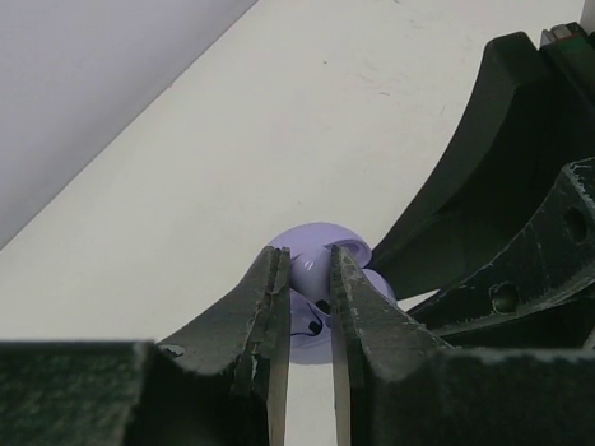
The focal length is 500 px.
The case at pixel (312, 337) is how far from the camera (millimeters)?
Somewhere near 174 mm.
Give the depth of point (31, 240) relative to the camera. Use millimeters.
Maybe 605 mm.
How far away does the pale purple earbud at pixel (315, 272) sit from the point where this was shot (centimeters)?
Roughly 15.8 cm.
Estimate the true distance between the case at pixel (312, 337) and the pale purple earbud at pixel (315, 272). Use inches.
Close to 1.1 in.
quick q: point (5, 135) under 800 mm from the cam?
Yes.
